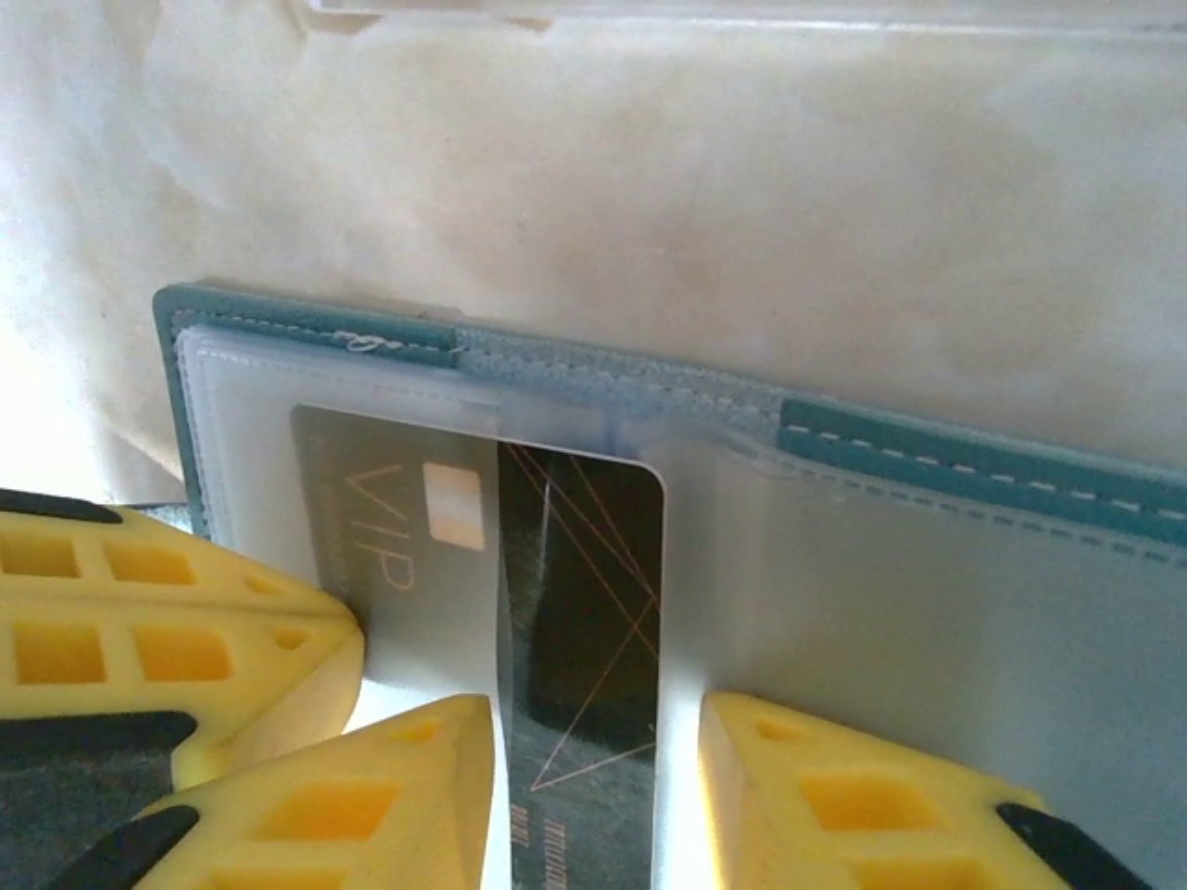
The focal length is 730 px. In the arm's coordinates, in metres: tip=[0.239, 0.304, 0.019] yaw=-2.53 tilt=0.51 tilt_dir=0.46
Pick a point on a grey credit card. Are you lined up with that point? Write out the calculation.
Grey credit card: at (434, 523)
Where the gripper would land: (602, 723)
Offset right in the picture: about -0.024 m
Offset up in the picture: about 0.024 m
Picture right, in the arm's axes = (cos(yaw), sin(yaw)) = (cos(-2.53), sin(-2.53)) = (-0.819, -0.574)
Picture up, in the arm's axes = (-sin(yaw), cos(yaw)) = (0.574, -0.819)
Move = offset right * picture right + offset up * picture up = -0.024 * (-0.819, -0.574) + 0.024 * (0.574, -0.819) = (0.033, -0.006) m
New position = tip + move = (0.239, 0.304) + (0.033, -0.006) = (0.272, 0.298) m
Distance to move = sqrt(0.033^2 + (-0.006)^2) = 0.034 m
Lined up (within 0.02 m)? 0.034 >= 0.02, so no
